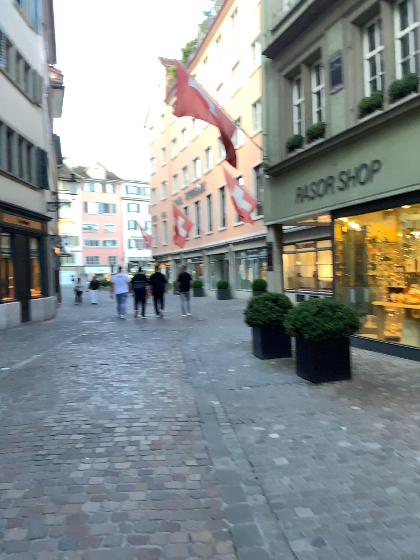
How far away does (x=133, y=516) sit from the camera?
2.53 meters

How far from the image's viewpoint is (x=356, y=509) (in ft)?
8.45

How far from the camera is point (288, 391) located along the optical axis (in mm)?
4926

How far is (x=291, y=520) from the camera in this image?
2500 millimetres

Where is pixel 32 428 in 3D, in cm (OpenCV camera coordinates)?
(-147, 129, 390)

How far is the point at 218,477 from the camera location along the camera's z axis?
9.96 ft

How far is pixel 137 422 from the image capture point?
4.06m

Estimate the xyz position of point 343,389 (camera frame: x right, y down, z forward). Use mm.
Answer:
(1438, 1237, 4996)

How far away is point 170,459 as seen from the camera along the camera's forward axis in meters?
3.30

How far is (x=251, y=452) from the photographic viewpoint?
11.3 ft

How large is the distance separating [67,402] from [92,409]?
344 millimetres

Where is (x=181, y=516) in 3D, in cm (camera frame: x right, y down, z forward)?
(-15, 132, 254)

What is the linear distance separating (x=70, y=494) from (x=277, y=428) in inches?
71.3

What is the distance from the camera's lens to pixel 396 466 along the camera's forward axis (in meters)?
3.12
